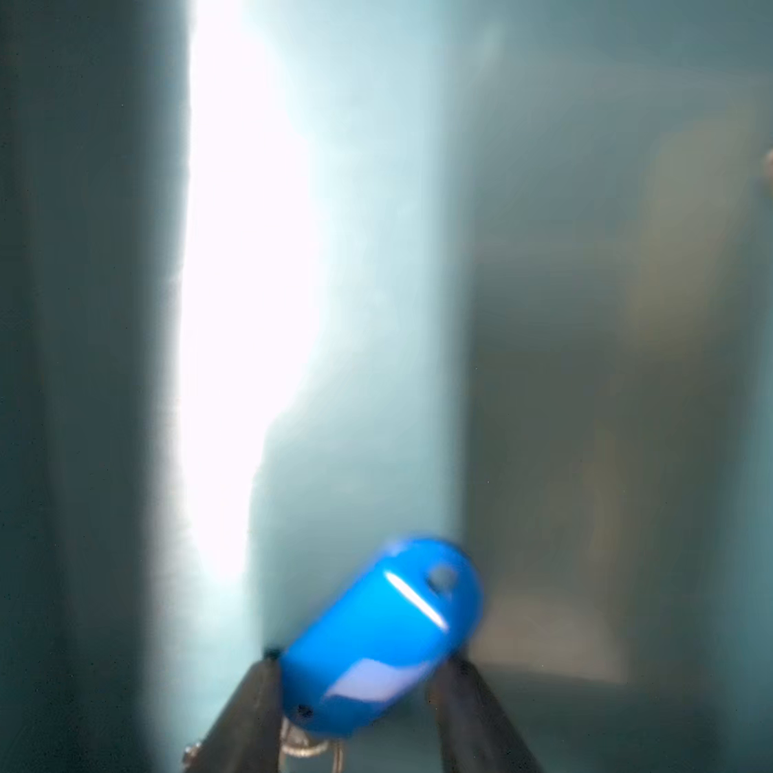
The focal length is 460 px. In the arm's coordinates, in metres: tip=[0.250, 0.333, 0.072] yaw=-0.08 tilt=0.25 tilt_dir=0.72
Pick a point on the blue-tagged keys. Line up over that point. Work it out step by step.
Blue-tagged keys: pixel (377, 628)
Where the gripper would land: (361, 680)
Offset right in the image ≈ 0.001 m
Offset up in the image ≈ 0.019 m
Image right, in the arm's axes = (cos(yaw), sin(yaw)) = (cos(-0.08), sin(-0.08)) = (0.997, -0.080)
Image up, in the arm's axes = (-sin(yaw), cos(yaw)) = (0.080, 0.997)
Move = offset right × image right + offset up × image up = 0.001 × (0.997, -0.080) + 0.019 × (0.080, 0.997) = (0.003, 0.019) m
Target = tip + move = (0.250, 0.333) + (0.003, 0.019) = (0.253, 0.352) m
Distance to move = √(0.003² + 0.019²) = 0.019 m
Lined up already (within 0.02 m)? 0.019 < 0.02, so yes
